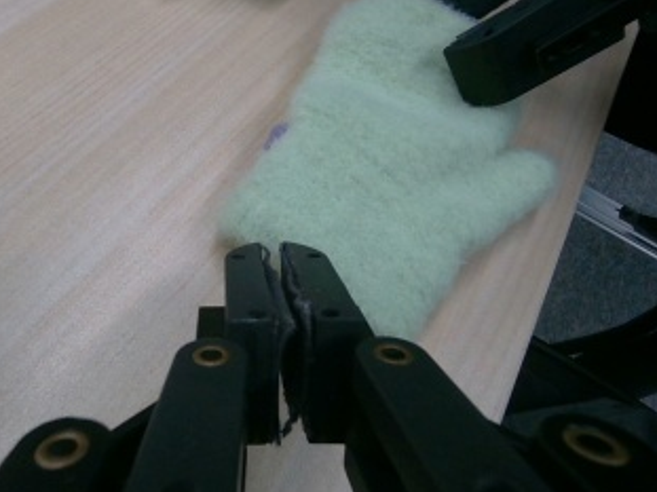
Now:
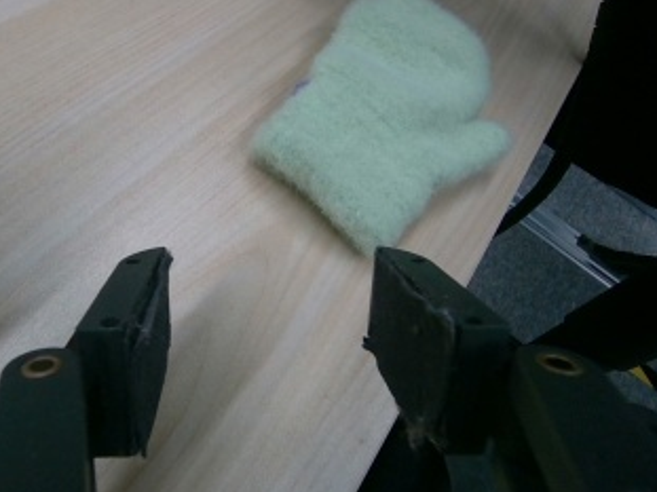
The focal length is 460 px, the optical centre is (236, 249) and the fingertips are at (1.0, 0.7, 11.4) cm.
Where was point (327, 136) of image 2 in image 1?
[313, 206]
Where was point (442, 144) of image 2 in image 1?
[469, 194]
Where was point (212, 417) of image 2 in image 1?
out of view
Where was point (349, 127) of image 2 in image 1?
[342, 190]
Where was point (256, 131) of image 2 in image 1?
[223, 202]
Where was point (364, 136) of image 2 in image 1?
[363, 199]
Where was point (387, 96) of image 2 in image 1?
[390, 139]
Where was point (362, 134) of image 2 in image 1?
[360, 196]
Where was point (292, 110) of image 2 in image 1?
[265, 174]
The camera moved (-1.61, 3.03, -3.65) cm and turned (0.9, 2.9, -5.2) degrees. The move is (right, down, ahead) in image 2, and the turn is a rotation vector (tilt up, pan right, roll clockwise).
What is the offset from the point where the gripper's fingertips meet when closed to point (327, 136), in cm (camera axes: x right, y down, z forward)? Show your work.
Same point in image 1: (313, 206)
Lens distortion: small
Without the rotation = (313, 206) rotated by (-0.9, -2.9, 5.2) degrees = (292, 220)
Shift in y = 220 - 136 = 84 px
Pixels from centre = 220 - 249 = -29 px
Depth = (focal length · move down - pixels from centre · move ahead) / shift = (460 · 3.03 - (-29) · (-3.65)) / 84 = (1393.8 - 105.85) / 84 = 1287.95 / 84 = 15.3 cm
Right of the camera = (x - centre x) · depth / focal length = (327 - 236) · 15.3 / 460 = 3.0 cm
Down from the camera = (y - centre y) · depth / focal length = (136 - 249) · 15.3 / 460 = -3.8 cm
Offset = (right, down, depth) - fingertips = (3.0, -3.8, 15.3) - (1.0, 0.7, 11.4) = (2.0, -4.5, 3.9) cm
Is that point where the fingertips would close? no
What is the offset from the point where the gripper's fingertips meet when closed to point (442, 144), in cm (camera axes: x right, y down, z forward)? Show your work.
Same point in image 1: (469, 194)
Lens distortion: small
Without the rotation = (469, 194) rotated by (-0.9, -2.9, 5.2) degrees = (444, 222)
Shift in y = 222 - 144 = 78 px
Pixels from centre = 222 - 249 = -27 px
Depth = (focal length · move down - pixels from centre · move ahead) / shift = (460 · 3.03 - (-27) · (-3.65)) / 78 = (1393.8 - 98.55) / 78 = 1295.25 / 78 = 16.6 cm
Right of the camera = (x - centre x) · depth / focal length = (442 - 236) · 16.6 / 460 = 7.4 cm
Down from the camera = (y - centre y) · depth / focal length = (144 - 249) · 16.6 / 460 = -3.8 cm
Offset = (right, down, depth) - fingertips = (7.4, -3.8, 16.6) - (1.0, 0.7, 11.4) = (6.4, -4.5, 5.2) cm
Is that point where the fingertips would close? no
